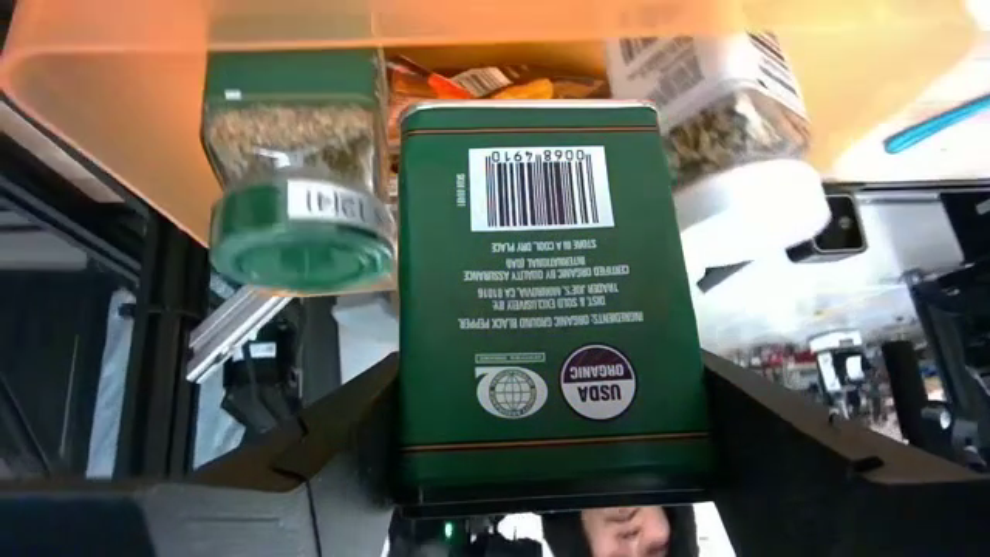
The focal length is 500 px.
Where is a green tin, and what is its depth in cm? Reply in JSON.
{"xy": [554, 410], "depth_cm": 8.5}
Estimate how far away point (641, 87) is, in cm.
15.0
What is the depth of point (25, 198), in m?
0.252
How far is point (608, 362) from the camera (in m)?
0.088
